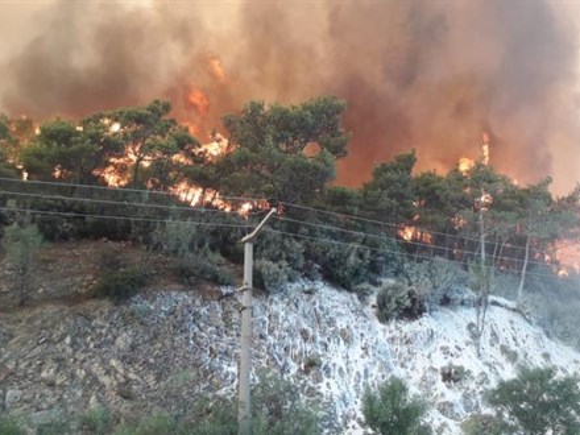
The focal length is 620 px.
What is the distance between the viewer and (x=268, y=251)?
39.3 m

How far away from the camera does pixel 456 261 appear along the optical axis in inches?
1964

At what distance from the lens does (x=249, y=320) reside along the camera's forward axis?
869 inches

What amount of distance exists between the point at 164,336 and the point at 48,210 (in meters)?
12.1

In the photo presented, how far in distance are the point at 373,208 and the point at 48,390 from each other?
29.5m

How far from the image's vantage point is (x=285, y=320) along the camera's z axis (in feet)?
117

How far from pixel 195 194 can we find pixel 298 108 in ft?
31.6

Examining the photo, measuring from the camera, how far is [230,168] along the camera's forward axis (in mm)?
43683

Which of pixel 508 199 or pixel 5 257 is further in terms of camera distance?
pixel 508 199

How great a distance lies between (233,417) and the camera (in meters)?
22.4

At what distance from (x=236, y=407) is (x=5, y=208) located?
59.5 feet

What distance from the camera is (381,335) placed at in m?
38.5

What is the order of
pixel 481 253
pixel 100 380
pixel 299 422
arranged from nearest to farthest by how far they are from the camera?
pixel 299 422 → pixel 100 380 → pixel 481 253

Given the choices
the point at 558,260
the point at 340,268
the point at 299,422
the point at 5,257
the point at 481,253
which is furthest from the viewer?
the point at 558,260

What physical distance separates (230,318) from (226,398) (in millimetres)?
6707

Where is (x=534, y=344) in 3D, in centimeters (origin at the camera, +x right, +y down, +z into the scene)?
(1813, 944, 4519)

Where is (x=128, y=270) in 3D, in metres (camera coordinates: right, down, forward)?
(-8.40, 2.79, 33.11)

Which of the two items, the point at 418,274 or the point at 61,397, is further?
the point at 418,274

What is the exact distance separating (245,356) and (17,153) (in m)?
30.4

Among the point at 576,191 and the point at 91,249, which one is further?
the point at 576,191

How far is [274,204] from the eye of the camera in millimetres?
41954

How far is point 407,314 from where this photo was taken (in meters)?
40.8

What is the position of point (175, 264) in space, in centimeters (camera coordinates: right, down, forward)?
(-653, 269, 3632)
